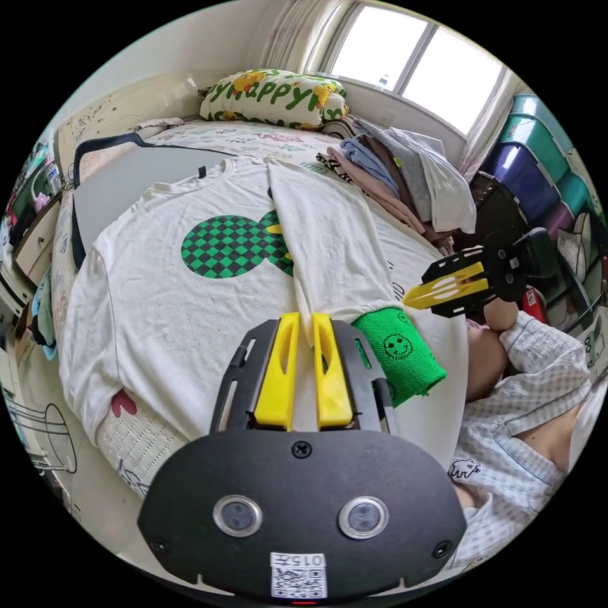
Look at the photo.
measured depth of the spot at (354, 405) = 0.064 m.
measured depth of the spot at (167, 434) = 0.119 m.
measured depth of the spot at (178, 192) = 0.263 m.
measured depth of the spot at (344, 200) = 0.350 m.
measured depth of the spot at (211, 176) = 0.308 m.
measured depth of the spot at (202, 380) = 0.148 m.
